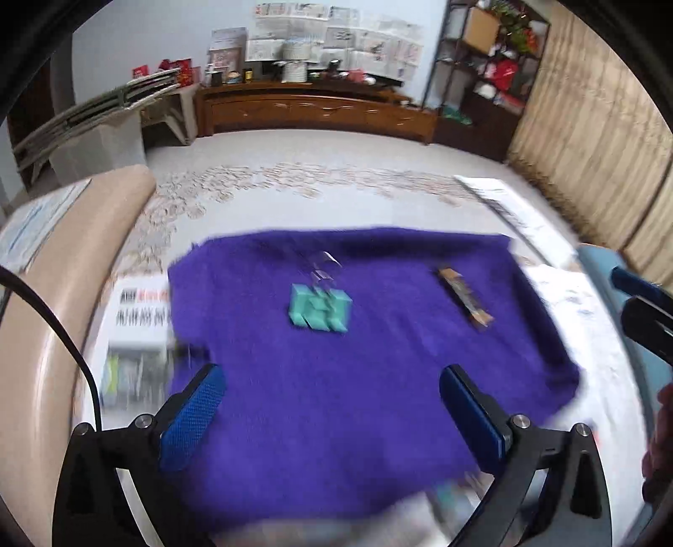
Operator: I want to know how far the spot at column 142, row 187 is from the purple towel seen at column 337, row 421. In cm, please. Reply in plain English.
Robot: My estimate is 37.7cm.
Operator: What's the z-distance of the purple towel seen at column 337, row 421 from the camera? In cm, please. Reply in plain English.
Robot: The purple towel seen at column 337, row 421 sits about 15.7cm away.
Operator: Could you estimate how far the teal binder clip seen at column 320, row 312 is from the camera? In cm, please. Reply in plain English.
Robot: Depth: 19.6cm.
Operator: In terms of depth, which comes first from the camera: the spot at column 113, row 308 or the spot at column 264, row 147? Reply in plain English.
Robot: Going with the spot at column 113, row 308.
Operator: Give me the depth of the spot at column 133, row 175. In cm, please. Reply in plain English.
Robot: 26.0cm or so.
